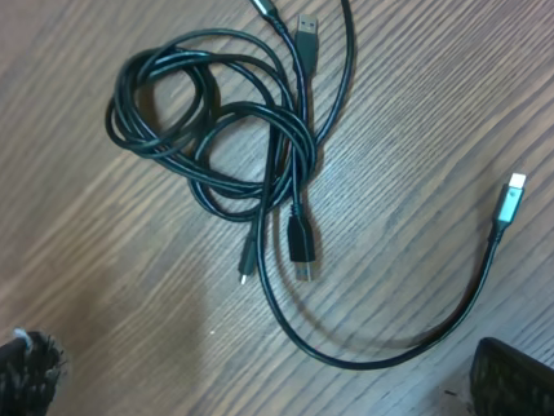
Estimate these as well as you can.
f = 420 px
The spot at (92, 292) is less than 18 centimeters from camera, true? No
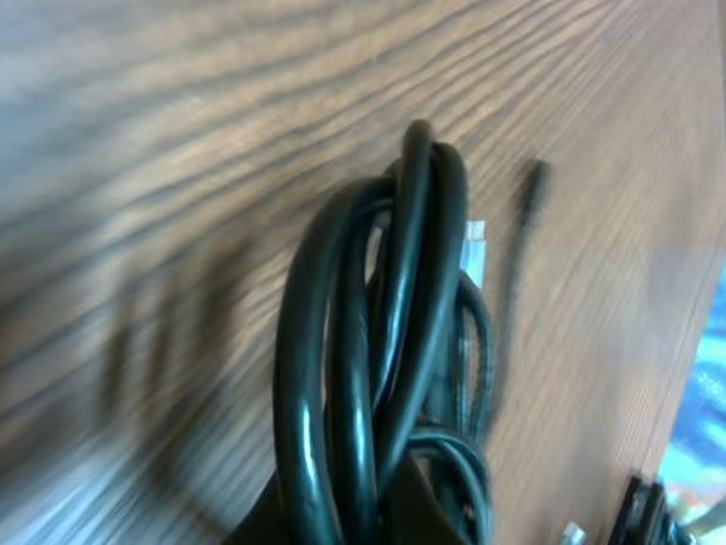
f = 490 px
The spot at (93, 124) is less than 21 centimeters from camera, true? Yes
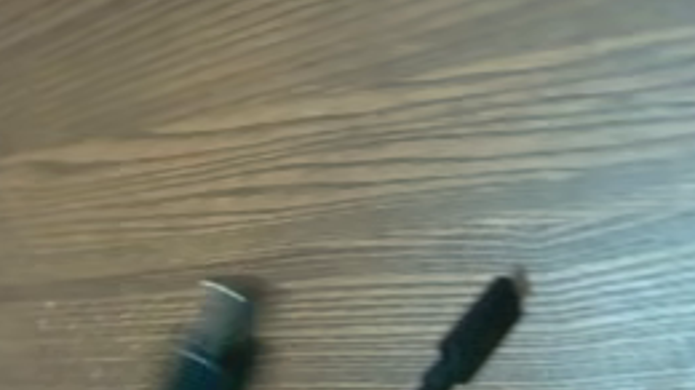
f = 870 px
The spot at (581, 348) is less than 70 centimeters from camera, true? Yes
